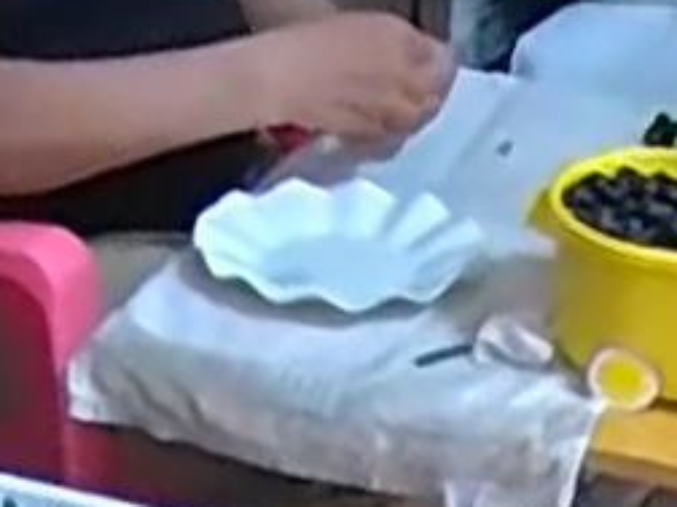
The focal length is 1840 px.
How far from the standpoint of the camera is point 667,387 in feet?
3.395

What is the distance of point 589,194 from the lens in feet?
3.517

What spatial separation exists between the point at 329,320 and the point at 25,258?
21.5 centimetres

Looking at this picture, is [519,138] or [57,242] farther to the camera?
[519,138]

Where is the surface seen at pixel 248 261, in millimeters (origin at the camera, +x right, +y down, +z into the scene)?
(-58, 5, 1180)

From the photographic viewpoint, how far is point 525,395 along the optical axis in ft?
3.444

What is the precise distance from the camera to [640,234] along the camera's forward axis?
1.043m

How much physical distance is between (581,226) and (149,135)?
32.6cm

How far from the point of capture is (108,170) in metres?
1.255

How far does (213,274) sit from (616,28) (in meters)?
1.638

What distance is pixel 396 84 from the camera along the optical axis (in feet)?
4.029

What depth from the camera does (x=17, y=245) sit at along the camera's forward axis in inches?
47.49

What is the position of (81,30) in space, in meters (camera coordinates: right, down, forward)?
(-0.191, -0.165, 1.381)

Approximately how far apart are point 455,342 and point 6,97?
0.342 metres

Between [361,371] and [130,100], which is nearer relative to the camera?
[361,371]

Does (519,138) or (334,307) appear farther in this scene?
(519,138)

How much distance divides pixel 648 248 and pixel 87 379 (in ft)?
1.114

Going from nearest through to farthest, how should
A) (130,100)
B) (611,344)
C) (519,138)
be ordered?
(611,344) → (130,100) → (519,138)

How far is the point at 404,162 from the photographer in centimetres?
144.8

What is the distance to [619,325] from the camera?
40.96 inches

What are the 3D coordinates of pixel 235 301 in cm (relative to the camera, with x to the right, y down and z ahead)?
(-6.4, 3.0, 114.6)

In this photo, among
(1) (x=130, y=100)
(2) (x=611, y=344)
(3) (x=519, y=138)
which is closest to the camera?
(2) (x=611, y=344)

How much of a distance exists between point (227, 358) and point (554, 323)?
7.62 inches
